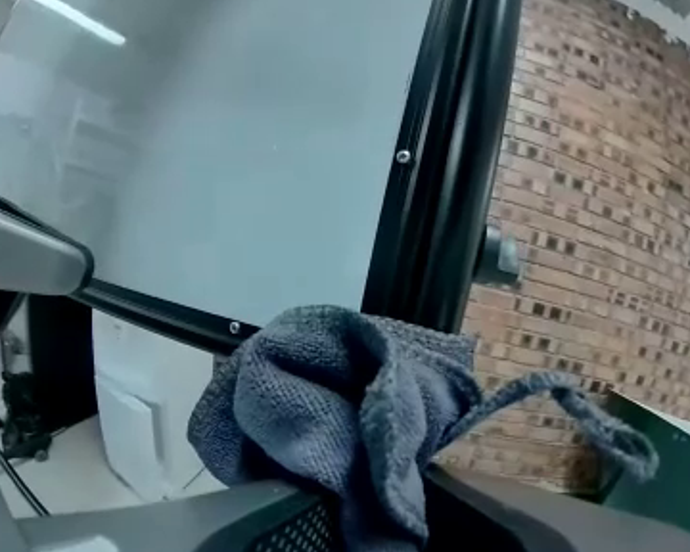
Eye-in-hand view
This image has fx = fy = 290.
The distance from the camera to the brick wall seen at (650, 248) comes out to sixty centimetres.
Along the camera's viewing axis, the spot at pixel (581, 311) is sixty-five centimetres out.
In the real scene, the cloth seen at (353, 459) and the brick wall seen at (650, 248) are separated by one hundred six centimetres, point to point.
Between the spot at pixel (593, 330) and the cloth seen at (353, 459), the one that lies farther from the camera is the spot at pixel (593, 330).
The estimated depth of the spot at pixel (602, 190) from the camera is sixty-six centimetres.
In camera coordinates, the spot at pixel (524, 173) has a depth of seventy-two centimetres.
